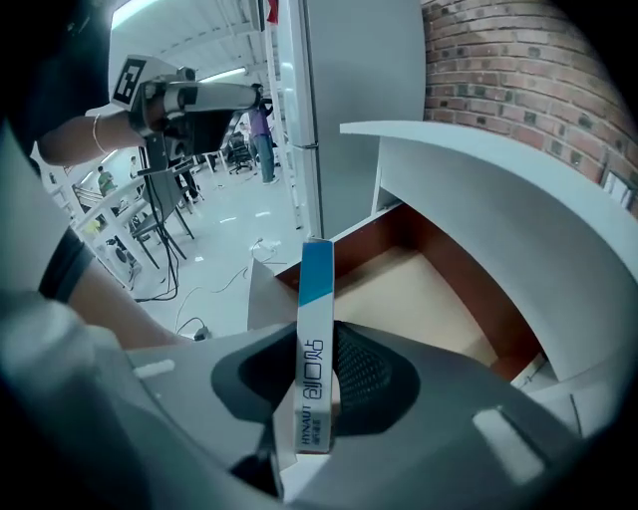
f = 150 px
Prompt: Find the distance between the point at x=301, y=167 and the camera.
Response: 0.55 m

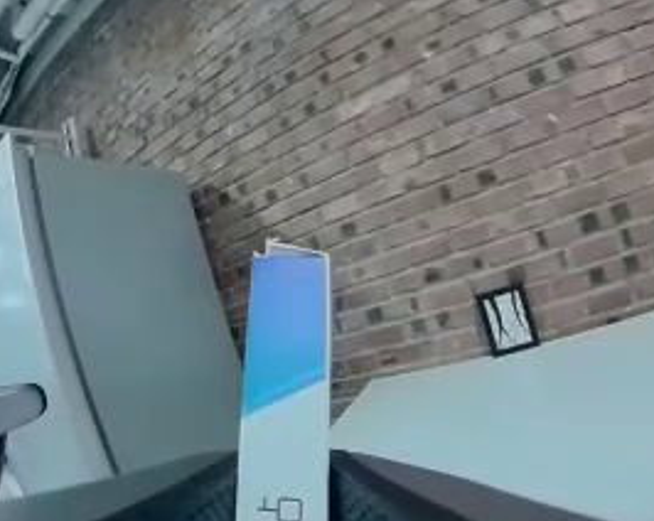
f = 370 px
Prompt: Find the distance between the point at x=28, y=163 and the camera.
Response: 0.63 m

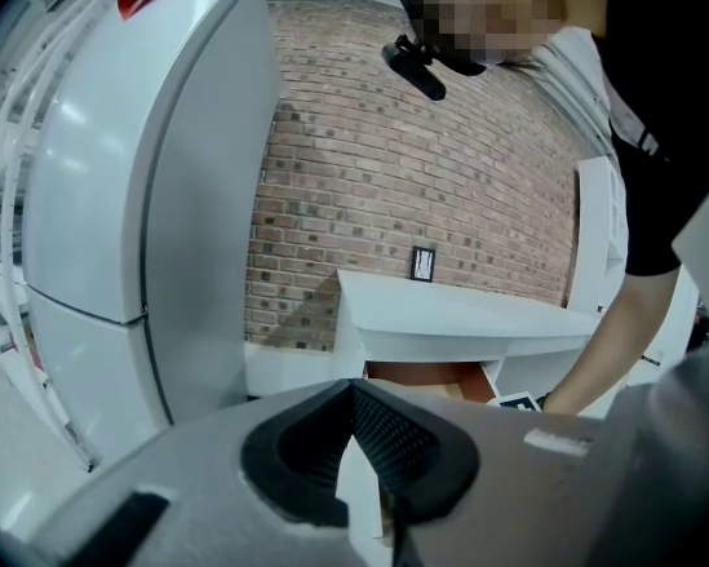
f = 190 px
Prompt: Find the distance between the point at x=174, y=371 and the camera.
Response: 0.30 m

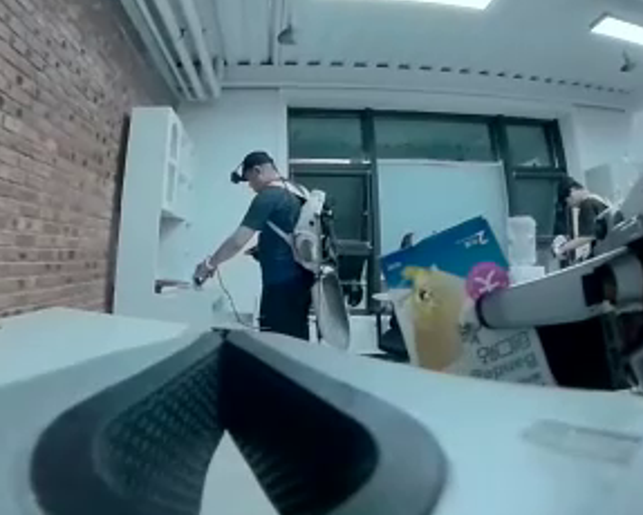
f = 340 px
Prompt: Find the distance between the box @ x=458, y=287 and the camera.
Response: 0.25 m

